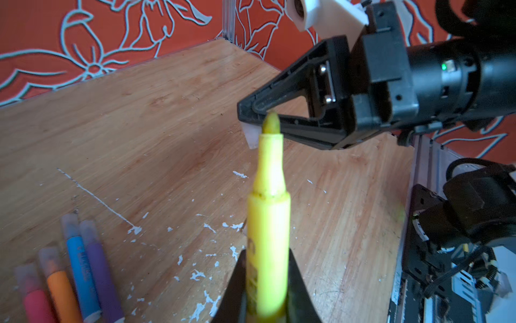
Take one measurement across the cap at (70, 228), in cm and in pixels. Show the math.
True span: about 3.2 cm
Endpoints: (68, 213), (72, 237)
Apparent span = sqrt((72 - 68)^2 + (237 - 213)^2) = 24 px
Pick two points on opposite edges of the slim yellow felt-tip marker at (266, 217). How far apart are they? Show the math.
True span: about 1.5 cm
Endpoints: (247, 217), (289, 218)
Apparent span = sqrt((289 - 247)^2 + (218 - 217)^2) = 42 px
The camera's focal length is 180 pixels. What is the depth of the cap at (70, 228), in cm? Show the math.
Depth = focal length * true span / apparent span = 180 * 3.2 / 24 = 24.0 cm
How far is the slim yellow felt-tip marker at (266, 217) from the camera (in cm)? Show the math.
Depth = focal length * true span / apparent span = 180 * 1.5 / 42 = 6.4 cm
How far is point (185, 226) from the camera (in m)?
0.274
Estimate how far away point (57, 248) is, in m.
0.231
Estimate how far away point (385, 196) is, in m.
0.373
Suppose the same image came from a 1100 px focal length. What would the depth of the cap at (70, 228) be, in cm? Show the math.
Depth = focal length * true span / apparent span = 1100 * 3.2 / 24 = 146.7 cm
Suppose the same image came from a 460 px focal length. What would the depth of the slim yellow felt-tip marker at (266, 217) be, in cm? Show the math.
Depth = focal length * true span / apparent span = 460 * 1.5 / 42 = 16.4 cm
